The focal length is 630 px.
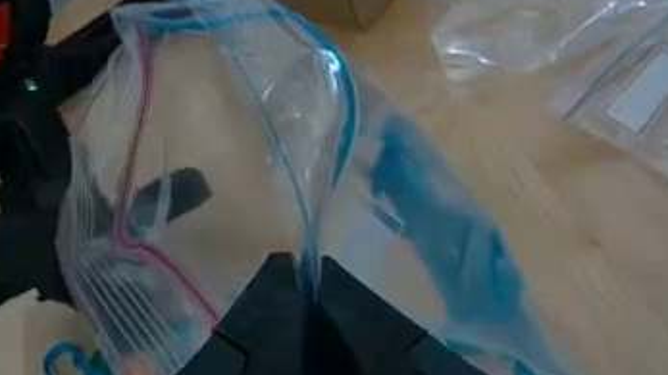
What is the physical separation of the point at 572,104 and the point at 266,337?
37.1 cm

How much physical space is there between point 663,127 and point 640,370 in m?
0.137

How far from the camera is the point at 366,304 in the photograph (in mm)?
85

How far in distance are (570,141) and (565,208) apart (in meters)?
0.046

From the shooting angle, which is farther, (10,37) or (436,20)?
(436,20)

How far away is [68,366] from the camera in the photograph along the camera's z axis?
0.434 meters

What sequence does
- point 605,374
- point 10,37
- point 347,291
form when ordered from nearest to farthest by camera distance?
point 347,291, point 605,374, point 10,37

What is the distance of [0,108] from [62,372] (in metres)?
0.200

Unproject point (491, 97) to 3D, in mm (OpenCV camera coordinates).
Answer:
(101, -60, 432)

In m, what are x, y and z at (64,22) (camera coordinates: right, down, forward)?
(-0.314, -0.193, 0.688)

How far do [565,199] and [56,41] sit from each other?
21.97 inches

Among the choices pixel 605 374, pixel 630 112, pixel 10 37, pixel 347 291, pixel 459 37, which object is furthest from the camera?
pixel 459 37

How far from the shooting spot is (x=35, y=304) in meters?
0.476

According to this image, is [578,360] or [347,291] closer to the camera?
[347,291]

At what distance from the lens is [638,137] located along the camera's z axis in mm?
379

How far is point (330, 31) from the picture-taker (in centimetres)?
52.4

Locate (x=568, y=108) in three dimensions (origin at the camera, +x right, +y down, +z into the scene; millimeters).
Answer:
(140, -48, 406)

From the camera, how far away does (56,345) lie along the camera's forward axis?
44.7cm

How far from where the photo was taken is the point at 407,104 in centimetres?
45.5

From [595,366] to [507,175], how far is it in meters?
0.120

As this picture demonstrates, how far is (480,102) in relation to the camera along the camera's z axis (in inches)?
17.04

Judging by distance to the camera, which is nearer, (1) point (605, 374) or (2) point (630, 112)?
(1) point (605, 374)

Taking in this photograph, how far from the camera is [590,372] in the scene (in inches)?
12.88
